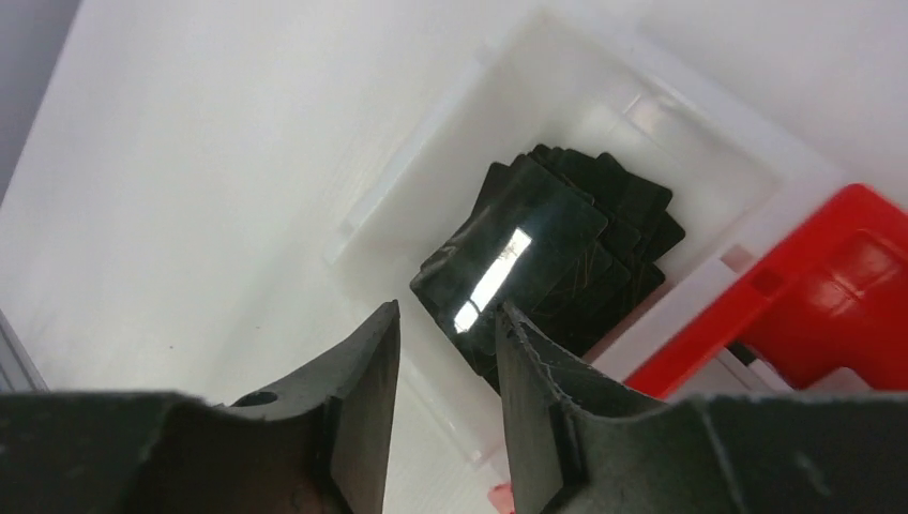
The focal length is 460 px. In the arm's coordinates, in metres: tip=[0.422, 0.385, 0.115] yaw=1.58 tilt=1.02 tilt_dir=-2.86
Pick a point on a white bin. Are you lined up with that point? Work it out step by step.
White bin: at (575, 85)
Where the gripper would land if lowered vertically: (527, 303)
Offset right in the image ≈ 0.031 m
Offset up in the image ≈ 0.102 m
Image right, in the arm's axes = (cos(yaw), sin(yaw)) = (cos(1.58), sin(1.58)) = (-0.009, 1.000)
Image up, in the arm's axes = (-sin(yaw), cos(yaw)) = (-1.000, -0.009)
Move = offset right · image right + offset up · image up = 0.031 · (-0.009, 1.000) + 0.102 · (-1.000, -0.009) = (-0.102, 0.030) m
New position = tip + move = (0.422, 0.385) + (-0.102, 0.030) = (0.320, 0.415) m
Distance to move = √((-0.102)² + 0.030²) = 0.106 m
Lined up (within 0.02 m)? 0.106 ≥ 0.02, so no
